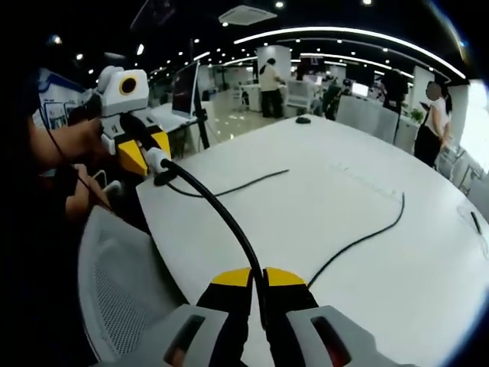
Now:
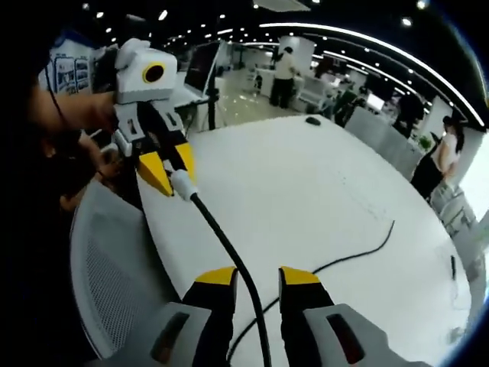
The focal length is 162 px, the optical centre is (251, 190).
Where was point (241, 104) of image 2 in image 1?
[233, 124]
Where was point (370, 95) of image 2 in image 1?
[354, 84]
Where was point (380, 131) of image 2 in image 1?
[372, 116]
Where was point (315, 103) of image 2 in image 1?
[304, 106]
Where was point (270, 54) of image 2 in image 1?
[251, 69]
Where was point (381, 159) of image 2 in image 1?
[377, 140]
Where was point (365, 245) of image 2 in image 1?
[379, 223]
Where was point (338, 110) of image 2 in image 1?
[327, 107]
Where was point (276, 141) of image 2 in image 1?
[270, 146]
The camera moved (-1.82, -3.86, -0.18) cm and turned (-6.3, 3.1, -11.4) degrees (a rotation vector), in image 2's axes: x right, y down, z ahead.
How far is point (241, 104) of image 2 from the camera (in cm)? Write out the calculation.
Match in image 1: (233, 124)
Lens distortion: too large to triangulate
Estimated depth ≈ 321.4 cm
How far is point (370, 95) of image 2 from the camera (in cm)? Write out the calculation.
Match in image 1: (354, 84)
Lens distortion: too large to triangulate
Estimated depth ≈ 221.2 cm
